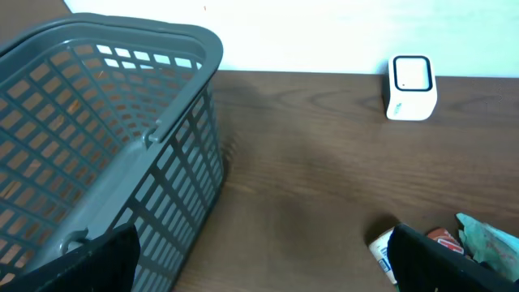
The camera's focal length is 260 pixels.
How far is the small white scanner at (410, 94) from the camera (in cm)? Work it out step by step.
Physical size ≈ 13.3 cm
Opposite edges: (410, 55), (410, 120)
Apparent size = 120 − 55 = 65 px
Depth = focal length × physical size ÷ apparent size = 260 × 13.3 ÷ 65 = 53.2 cm
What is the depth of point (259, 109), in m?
0.615
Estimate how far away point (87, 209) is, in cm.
48.0
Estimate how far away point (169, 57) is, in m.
0.352
